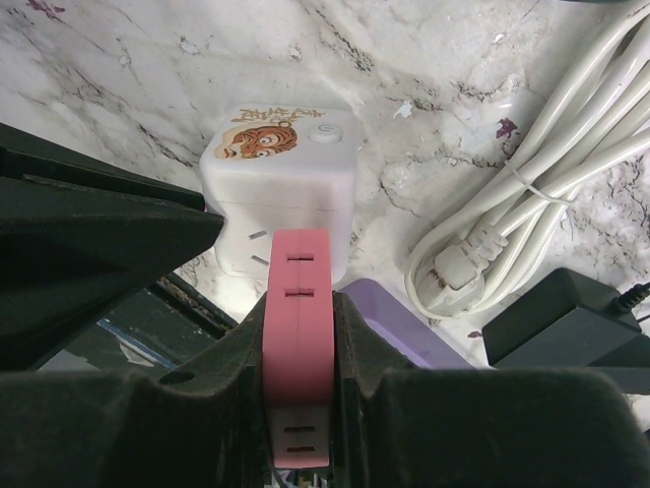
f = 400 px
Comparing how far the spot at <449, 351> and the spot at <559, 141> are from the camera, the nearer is the spot at <559, 141>.
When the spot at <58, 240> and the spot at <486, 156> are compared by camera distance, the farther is the spot at <486, 156>.
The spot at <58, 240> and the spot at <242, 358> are sixty-three millimetres apart.
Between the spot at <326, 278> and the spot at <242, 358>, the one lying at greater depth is the spot at <326, 278>.
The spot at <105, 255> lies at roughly one hundred nineteen millimetres from the camera.
